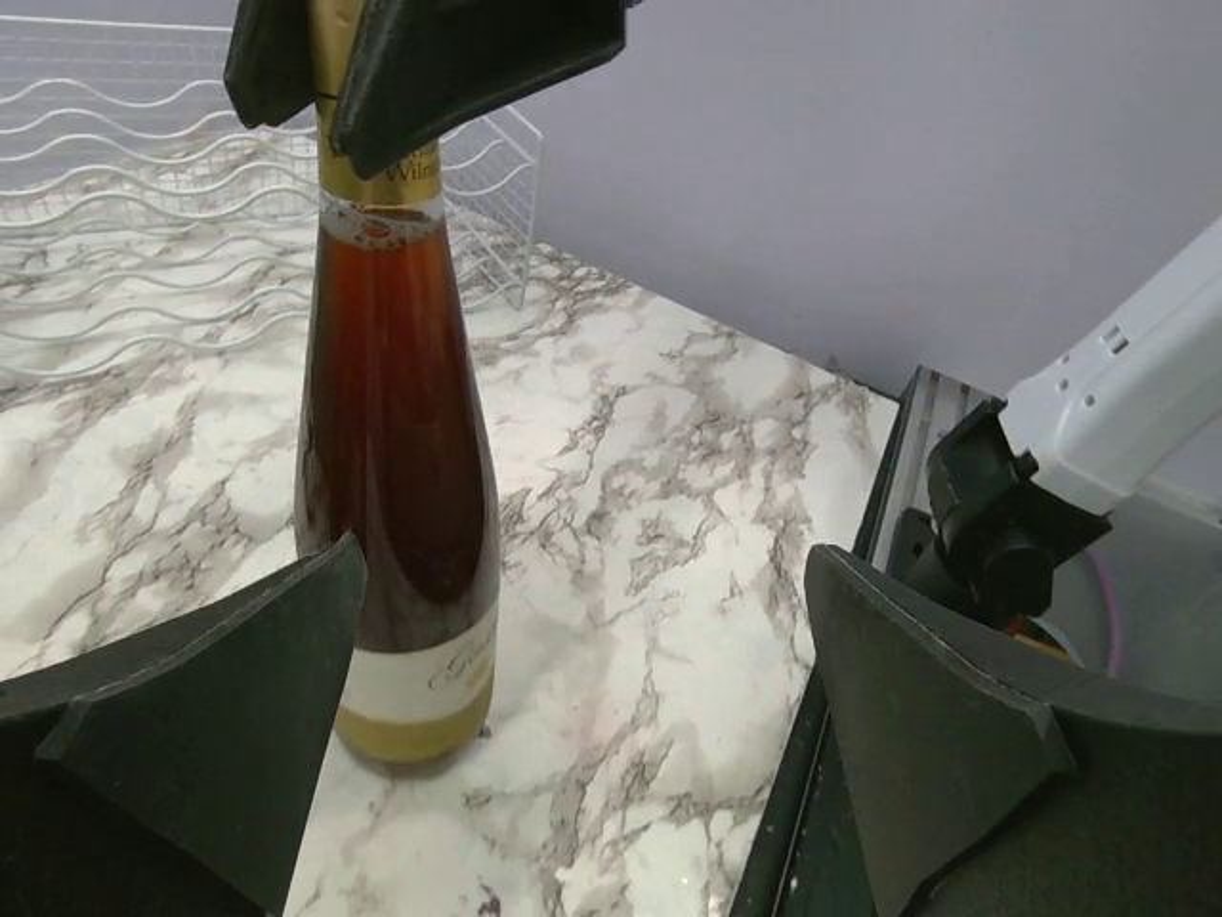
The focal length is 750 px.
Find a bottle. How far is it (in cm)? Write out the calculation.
Location: (392, 449)
Opposite edges: (306, 381), (474, 381)
Size in pixels = 474 - 306 = 168 px
Actual size: about 4.9 cm
Distance = focal length * actual size / size in pixels = 750 * 4.9 / 168 = 21.9 cm
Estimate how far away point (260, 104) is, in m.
0.172
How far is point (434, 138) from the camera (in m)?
0.171
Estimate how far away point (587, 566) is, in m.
0.456
